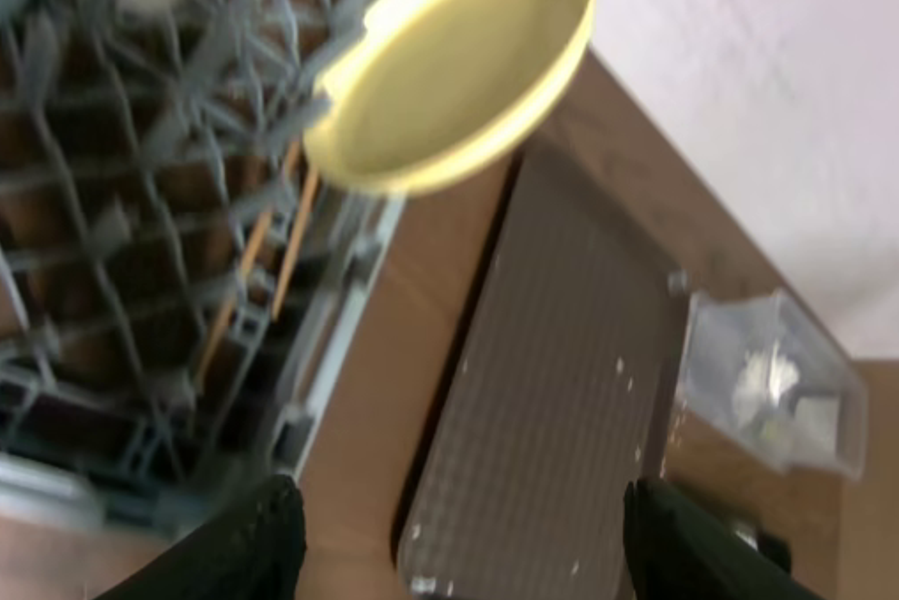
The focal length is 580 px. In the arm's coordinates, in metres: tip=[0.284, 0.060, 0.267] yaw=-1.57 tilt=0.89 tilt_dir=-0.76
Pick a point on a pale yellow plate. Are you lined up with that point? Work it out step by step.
Pale yellow plate: pixel (445, 89)
Where the gripper would land if it went straight down: (121, 421)
Offset right in the image ≈ 0.126 m
Offset up in the image ≈ 0.185 m
Image right, in the arm's axes = (cos(yaw), sin(yaw)) = (cos(-1.57), sin(-1.57)) = (0.001, -1.000)
Image up, in the arm's axes = (-sin(yaw), cos(yaw)) = (1.000, 0.001)
Move = offset right × image right + offset up × image up = 0.126 × (0.001, -1.000) + 0.185 × (1.000, 0.001) = (0.185, -0.126) m
New position = tip + move = (0.284, 0.060) + (0.185, -0.126) = (0.469, -0.066) m
Distance to move = √(0.185² + (-0.126)²) = 0.224 m
Lined up (within 0.02 m)? 0.224 ≥ 0.02, so no
